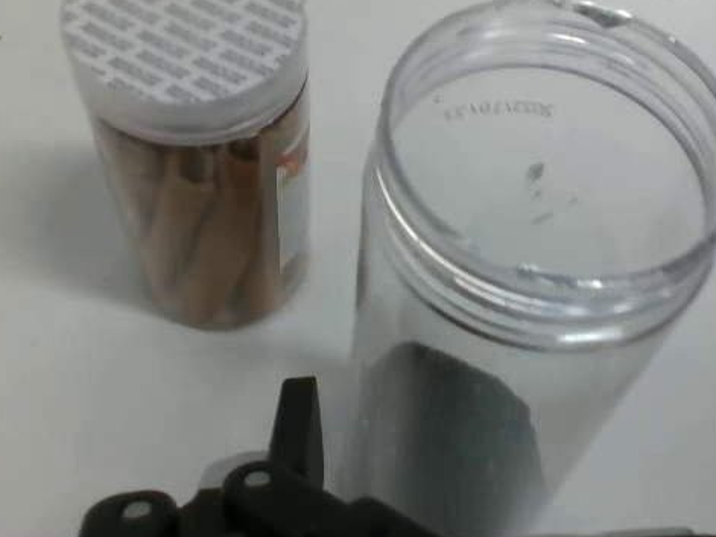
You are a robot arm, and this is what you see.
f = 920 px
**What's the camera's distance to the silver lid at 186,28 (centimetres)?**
24.1 cm.

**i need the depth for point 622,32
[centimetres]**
16.5 cm.

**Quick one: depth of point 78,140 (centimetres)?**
36.9 cm.

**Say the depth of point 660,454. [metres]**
0.309 m.

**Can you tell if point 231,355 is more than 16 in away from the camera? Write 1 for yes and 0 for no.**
0

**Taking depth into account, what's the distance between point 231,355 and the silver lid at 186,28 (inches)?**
4.9 in.

